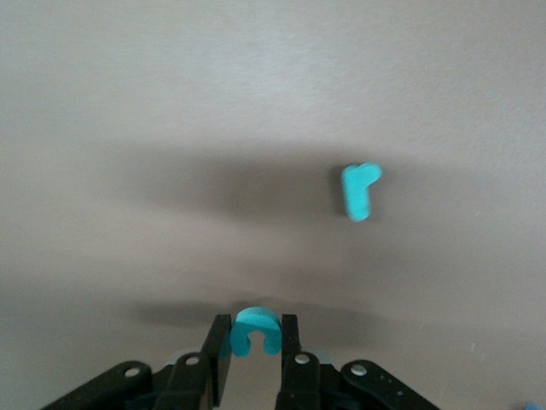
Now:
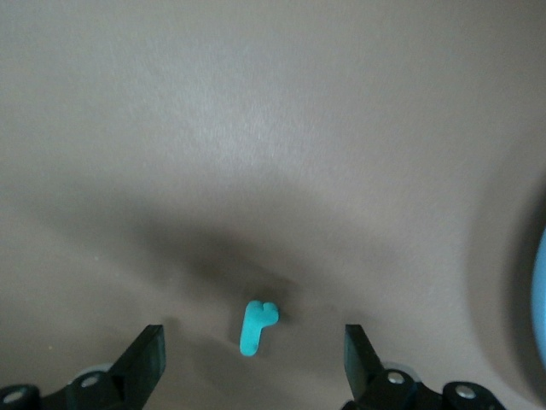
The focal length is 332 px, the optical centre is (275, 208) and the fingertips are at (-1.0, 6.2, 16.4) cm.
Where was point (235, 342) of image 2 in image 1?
[343, 214]
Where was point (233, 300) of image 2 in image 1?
[325, 182]
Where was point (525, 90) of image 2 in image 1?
out of view
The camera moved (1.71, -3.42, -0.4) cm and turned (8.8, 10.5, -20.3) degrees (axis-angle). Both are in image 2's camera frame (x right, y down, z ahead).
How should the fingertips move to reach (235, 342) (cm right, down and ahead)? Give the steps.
In image 1: (343, 214)
Lens distortion: small
With the camera's turn undone = (343, 214) rotated by (-8.8, -10.5, 20.3) degrees = (268, 277)
Disparity in y = 277 − 342 = -65 px
Pixels from centre = 277 − 208 = 69 px
Depth = (focal length × move down − pixels from centre × move ahead) ÷ disparity = (332 × (-3.42) − 69 × (-0.4)) ÷ (-65) = (-1135.44 − (-27.6)) ÷ (-65) = -1107.84 ÷ (-65) = 17.0 cm
Right of the camera = (x − centre x) × depth ÷ focal length = (235 − 275) × 17.0 ÷ 332 = -2.0 cm
Down from the camera = (y − centre y) × depth ÷ focal length = (342 − 208) × 17.0 ÷ 332 = 6.9 cm
Offset = (right, down, depth) − fingertips = (-2.0, 6.9, 17.0) − (-1.0, 6.2, 16.4) = (-1.0, 0.7, 0.6) cm
If I closed now, would that point be between the fingertips? maybe
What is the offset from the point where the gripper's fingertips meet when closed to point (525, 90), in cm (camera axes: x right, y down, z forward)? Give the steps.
In image 1: out of view, so can't triangulate
Depth ≈ 17.0 cm
Right of the camera ≈ 13.0 cm
Down from the camera ≈ -6.1 cm
Offset = (right, down, depth) − fingertips = (13.0, -6.1, 17.0) − (-1.0, 6.2, 16.4) = (14.0, -12.3, 0.6) cm
If I closed now, would that point be between the fingertips? no
